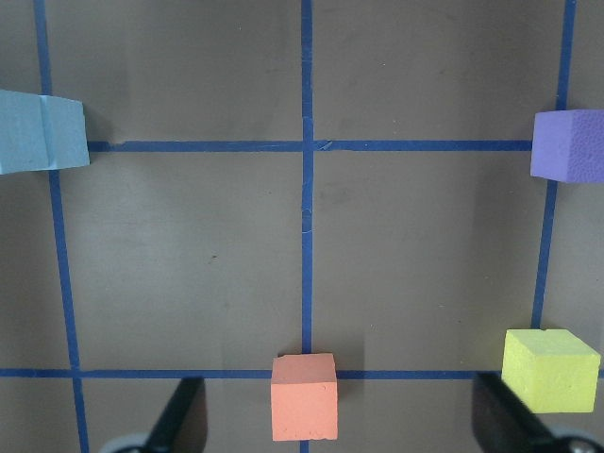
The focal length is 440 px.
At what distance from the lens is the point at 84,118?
0.41 meters

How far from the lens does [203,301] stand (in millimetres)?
448

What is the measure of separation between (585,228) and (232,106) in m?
0.36

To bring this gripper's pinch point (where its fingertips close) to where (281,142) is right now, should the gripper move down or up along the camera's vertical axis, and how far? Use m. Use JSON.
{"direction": "up", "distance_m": 0.137}

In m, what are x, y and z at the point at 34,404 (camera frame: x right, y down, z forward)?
(-0.298, 0.197, 0.472)

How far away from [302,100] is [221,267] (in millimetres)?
183

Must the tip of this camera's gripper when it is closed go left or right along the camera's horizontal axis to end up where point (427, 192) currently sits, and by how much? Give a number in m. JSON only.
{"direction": "right", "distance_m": 0.106}

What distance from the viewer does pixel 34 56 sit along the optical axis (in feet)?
1.32

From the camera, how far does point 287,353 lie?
0.46 metres

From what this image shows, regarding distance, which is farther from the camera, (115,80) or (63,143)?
(115,80)

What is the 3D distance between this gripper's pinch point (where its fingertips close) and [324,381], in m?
0.26

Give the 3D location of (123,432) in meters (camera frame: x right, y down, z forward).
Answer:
(-0.203, 0.231, 0.479)

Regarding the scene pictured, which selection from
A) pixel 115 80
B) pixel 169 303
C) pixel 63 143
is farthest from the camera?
pixel 169 303

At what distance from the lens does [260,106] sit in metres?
0.41

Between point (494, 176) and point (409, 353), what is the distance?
20.1 centimetres

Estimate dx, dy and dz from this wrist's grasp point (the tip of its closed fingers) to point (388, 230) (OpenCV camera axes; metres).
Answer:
(0.069, -0.053, 0.273)

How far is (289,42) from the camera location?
398 millimetres

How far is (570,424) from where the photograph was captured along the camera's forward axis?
47.5cm

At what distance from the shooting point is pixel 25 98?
1.108ft

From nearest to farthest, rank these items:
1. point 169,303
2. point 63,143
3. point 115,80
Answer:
point 63,143
point 115,80
point 169,303

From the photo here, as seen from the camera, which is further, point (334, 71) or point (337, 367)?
point (337, 367)

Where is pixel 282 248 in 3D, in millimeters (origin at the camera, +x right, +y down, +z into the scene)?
(-25, 25, 437)

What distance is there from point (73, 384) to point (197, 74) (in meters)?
0.35

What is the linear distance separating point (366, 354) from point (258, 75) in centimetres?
30.0

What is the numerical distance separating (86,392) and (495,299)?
445 mm

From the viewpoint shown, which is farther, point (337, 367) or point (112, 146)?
point (337, 367)

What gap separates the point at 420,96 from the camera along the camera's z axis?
1.336 feet
